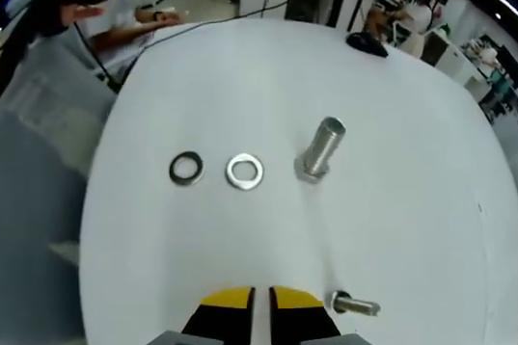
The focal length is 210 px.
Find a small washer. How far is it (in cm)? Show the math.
Location: (245, 185)
Opposite edges: (226, 172), (262, 172)
Span in the image = 262 - 226 = 36 px
Real span: about 3.3 cm
Distance = focal length * real span / span in the image = 210 * 3.3 / 36 = 19.2 cm
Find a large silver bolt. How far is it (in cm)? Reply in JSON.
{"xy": [310, 164], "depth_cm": 17.0}
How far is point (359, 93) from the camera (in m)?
0.243
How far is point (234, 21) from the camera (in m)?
0.320
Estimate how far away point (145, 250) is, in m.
0.156
